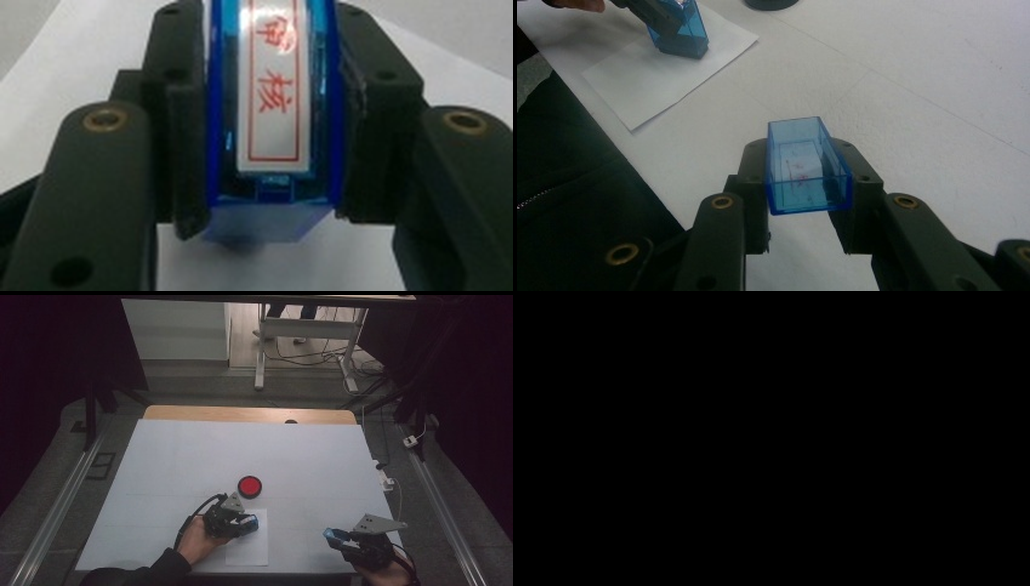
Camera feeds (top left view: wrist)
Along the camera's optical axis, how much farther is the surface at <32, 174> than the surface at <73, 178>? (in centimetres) ~5.3 cm.
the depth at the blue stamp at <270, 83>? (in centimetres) ~9.4 cm.
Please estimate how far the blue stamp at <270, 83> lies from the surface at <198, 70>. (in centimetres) ~1.3 cm.
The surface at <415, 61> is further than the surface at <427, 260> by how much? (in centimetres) ~6.2 cm.
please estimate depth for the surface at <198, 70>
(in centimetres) ~9.0 cm.
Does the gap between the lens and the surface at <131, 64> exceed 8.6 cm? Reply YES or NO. YES.
